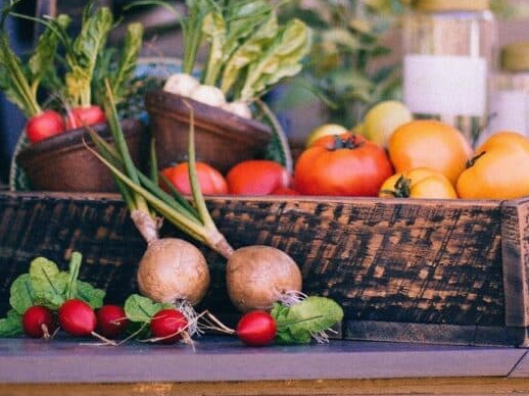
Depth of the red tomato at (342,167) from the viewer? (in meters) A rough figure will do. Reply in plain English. Around 1.3 m.
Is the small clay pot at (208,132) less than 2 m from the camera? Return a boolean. True
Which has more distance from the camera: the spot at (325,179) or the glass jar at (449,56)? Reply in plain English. The glass jar at (449,56) sits farther back.
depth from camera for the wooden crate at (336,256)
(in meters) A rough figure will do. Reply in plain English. Close to 1.2 m.
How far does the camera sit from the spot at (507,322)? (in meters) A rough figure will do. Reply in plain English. Approximately 1.2 m.
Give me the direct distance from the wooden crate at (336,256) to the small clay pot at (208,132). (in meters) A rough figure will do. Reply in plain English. roughly 0.2 m
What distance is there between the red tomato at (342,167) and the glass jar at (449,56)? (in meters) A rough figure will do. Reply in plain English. Roughly 0.3 m.
